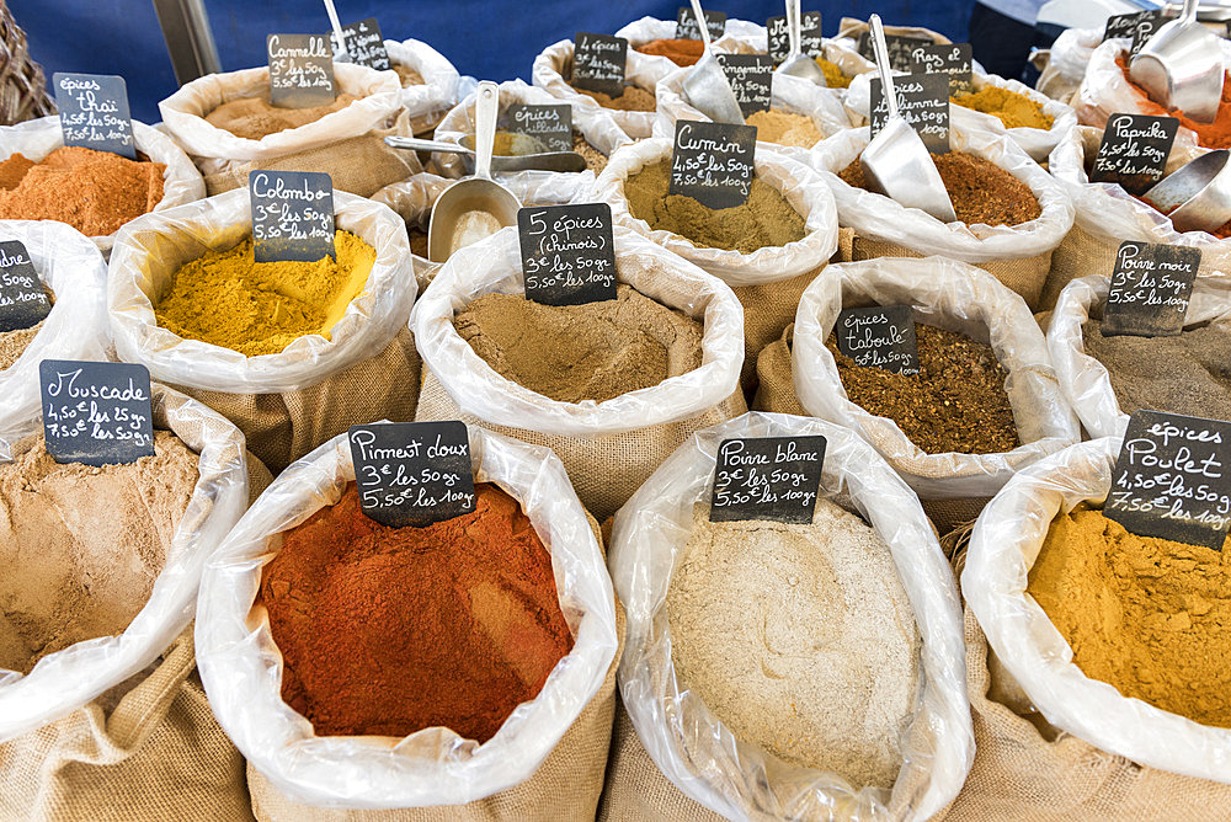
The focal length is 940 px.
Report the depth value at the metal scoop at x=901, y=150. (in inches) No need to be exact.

about 47 in

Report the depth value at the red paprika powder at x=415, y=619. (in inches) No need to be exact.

about 30 in

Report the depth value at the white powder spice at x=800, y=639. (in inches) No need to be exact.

about 32 in

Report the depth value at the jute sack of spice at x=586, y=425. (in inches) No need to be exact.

about 33 in

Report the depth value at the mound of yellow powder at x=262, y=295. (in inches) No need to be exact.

about 39 in

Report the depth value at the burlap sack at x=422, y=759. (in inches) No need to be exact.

about 26 in

